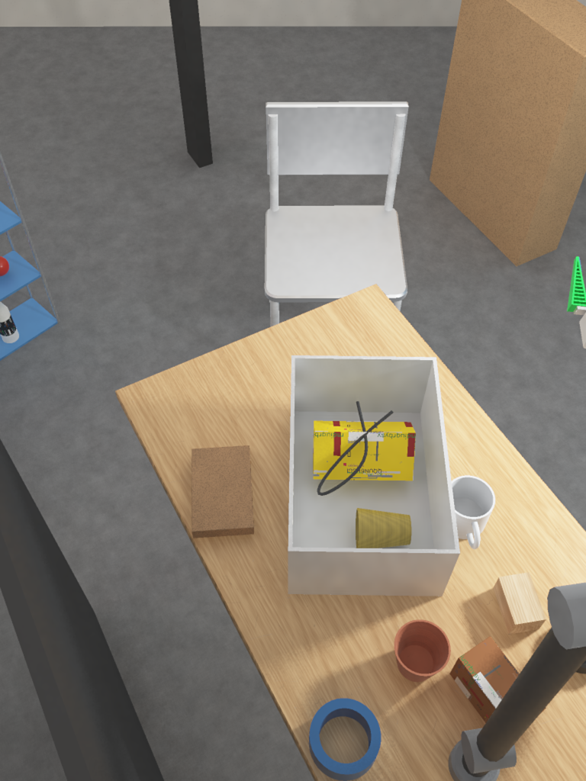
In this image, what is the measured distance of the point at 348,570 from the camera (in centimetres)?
124.4

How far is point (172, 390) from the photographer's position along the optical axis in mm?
1578

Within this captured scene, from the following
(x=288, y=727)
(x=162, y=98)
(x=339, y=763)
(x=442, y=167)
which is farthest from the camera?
(x=162, y=98)

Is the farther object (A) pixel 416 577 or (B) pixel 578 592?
(A) pixel 416 577

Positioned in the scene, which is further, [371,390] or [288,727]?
[371,390]

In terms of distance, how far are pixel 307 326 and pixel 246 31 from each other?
9.922 ft

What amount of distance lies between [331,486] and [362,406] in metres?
0.179

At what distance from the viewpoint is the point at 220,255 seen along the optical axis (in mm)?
3143

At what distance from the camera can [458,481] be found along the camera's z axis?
1381mm

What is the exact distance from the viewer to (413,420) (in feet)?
5.032

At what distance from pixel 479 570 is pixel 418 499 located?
16.3 cm

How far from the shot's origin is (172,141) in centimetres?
357.6

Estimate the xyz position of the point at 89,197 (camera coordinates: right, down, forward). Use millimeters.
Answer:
(-865, -823, 3346)

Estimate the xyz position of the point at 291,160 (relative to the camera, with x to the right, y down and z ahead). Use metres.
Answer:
(-0.006, -0.721, 2.465)

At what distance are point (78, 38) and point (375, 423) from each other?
352.2cm

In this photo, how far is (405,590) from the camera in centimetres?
130.8

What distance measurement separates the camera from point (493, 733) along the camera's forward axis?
97.6cm
